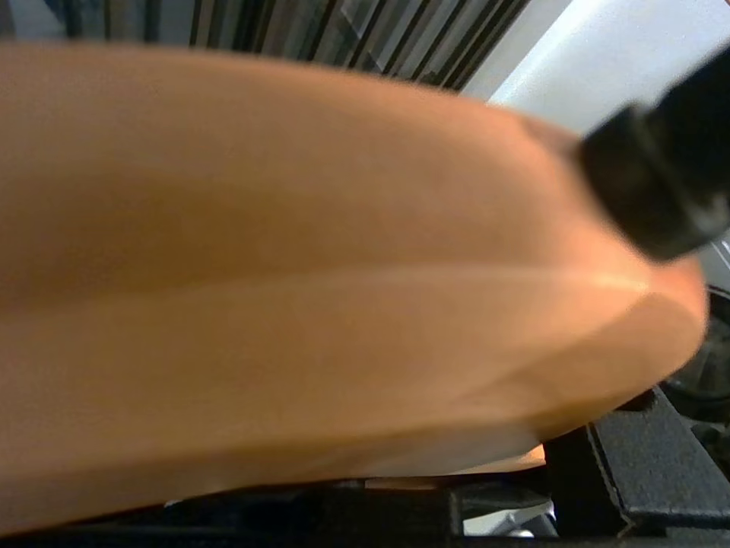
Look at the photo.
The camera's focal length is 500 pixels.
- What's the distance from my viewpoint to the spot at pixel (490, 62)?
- The depth is 145 centimeters.
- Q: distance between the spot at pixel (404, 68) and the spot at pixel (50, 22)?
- Roughly 81 centimeters.
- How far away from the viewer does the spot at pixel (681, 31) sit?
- Roughly 113 centimeters.
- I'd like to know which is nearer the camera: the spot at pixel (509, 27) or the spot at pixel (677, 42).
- The closer one is the spot at pixel (677, 42).
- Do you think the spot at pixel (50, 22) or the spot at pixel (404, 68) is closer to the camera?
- The spot at pixel (50, 22) is closer.
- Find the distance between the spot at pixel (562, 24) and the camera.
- Roughly 128 centimeters.
